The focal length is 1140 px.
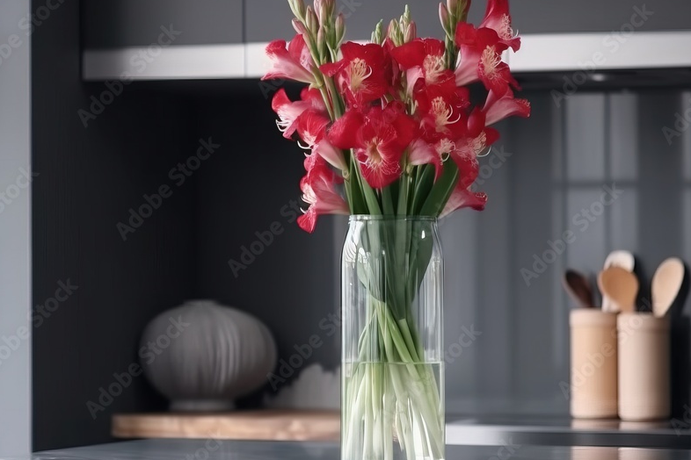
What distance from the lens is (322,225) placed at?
2749 mm

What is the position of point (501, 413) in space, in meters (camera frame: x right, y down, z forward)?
(0.36, 0.42, 2.60)

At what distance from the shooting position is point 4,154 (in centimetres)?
225

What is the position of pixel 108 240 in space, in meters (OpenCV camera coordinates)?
(-0.52, 0.02, 2.48)

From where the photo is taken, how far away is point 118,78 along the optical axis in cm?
240

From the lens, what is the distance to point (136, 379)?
2592 millimetres

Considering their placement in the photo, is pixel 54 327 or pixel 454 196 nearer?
pixel 454 196

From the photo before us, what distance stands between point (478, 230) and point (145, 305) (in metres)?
0.79

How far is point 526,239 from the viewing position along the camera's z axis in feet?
8.58

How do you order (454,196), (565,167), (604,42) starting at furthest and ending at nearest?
(565,167) → (604,42) → (454,196)

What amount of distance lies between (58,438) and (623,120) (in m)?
1.41

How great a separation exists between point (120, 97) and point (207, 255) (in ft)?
1.60

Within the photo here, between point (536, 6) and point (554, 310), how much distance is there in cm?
73

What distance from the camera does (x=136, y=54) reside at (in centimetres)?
239

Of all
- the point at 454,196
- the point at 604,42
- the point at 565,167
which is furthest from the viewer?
the point at 565,167

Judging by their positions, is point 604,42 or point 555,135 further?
point 555,135

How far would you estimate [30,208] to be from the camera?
223 centimetres

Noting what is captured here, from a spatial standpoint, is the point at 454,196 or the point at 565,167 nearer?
the point at 454,196

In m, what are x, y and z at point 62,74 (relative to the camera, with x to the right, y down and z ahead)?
(-0.58, -0.32, 2.35)

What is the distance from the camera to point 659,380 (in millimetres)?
2370

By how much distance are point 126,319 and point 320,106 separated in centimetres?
163

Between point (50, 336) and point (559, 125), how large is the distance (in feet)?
3.99

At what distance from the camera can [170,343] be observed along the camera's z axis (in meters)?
2.55
